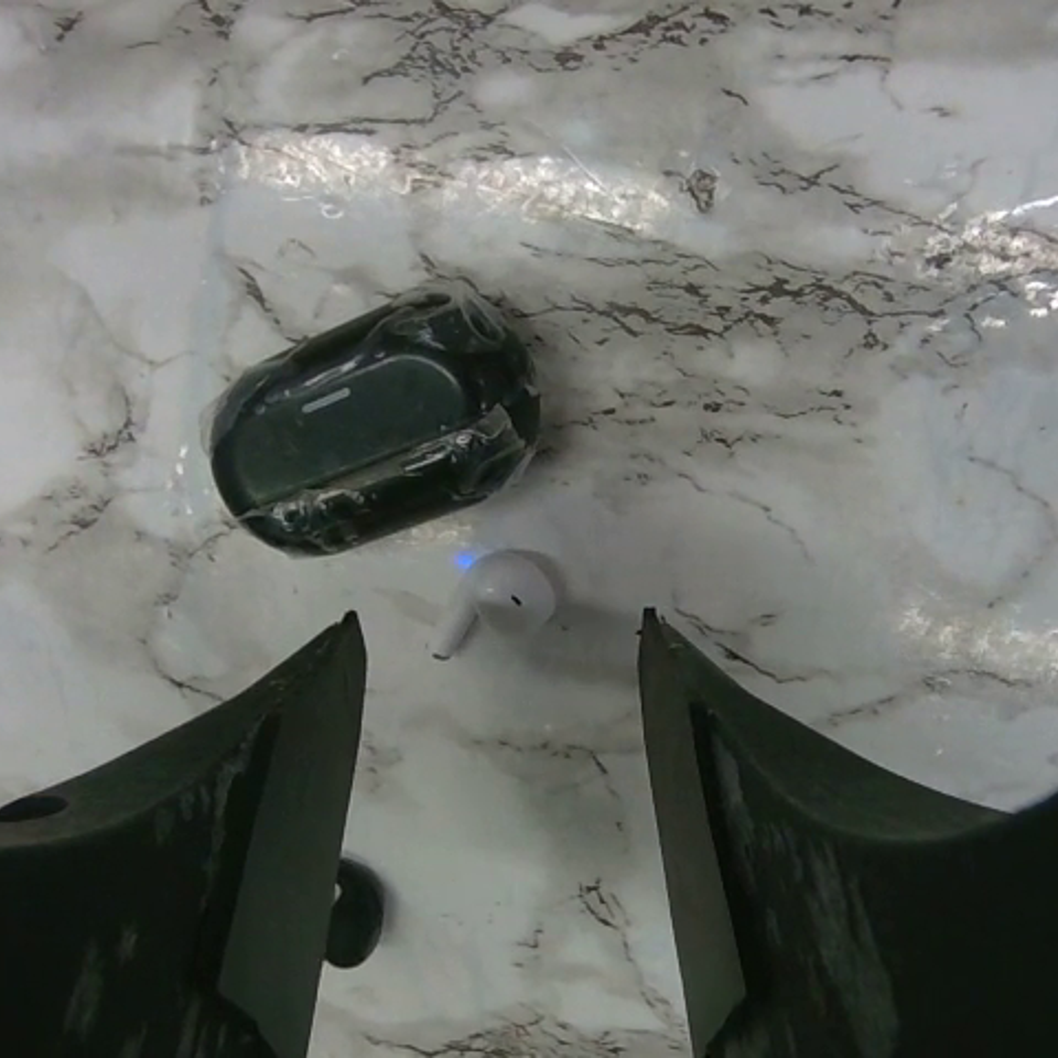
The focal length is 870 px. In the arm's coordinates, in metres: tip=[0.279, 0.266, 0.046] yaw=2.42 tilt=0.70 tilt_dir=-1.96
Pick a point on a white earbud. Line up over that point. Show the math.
White earbud: pixel (508, 589)
Spot straight below the gripper: (544, 598)
Offset right in the image ≈ -0.007 m
Offset up in the image ≈ 0.002 m
Image right, in the arm's axes = (cos(yaw), sin(yaw)) = (cos(2.42), sin(2.42)) = (-0.751, 0.661)
Image up, in the arm's axes = (-sin(yaw), cos(yaw)) = (-0.661, -0.751)
Move = offset right × image right + offset up × image up = -0.007 × (-0.751, 0.661) + 0.002 × (-0.661, -0.751) = (0.004, -0.006) m
Target = tip + move = (0.279, 0.266) + (0.004, -0.006) = (0.283, 0.260) m
Length of the move = √(0.004² + (-0.006)²) = 0.007 m
Lined up before the move (within 0.02 m)? 0.007 < 0.02, so yes
